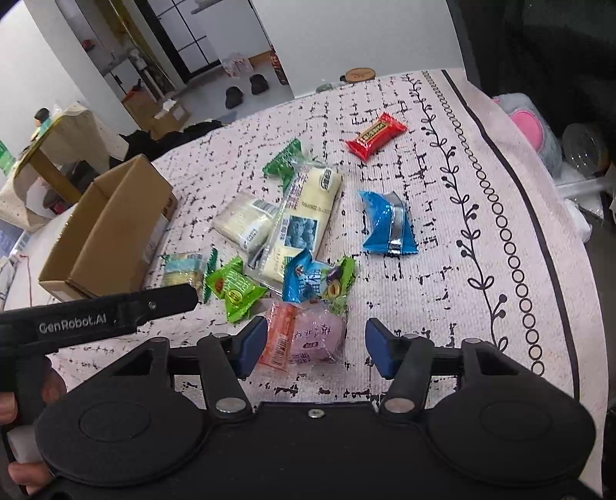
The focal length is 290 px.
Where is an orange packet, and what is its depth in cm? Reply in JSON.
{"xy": [279, 335], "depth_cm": 21.0}
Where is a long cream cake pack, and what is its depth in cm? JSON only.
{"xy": [304, 219], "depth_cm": 25.3}
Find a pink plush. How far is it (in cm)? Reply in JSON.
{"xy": [535, 131], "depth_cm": 18.8}
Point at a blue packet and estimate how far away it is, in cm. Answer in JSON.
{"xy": [389, 223], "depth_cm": 21.6}
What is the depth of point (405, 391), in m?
0.062
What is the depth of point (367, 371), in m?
0.181
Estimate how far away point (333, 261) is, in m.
0.242
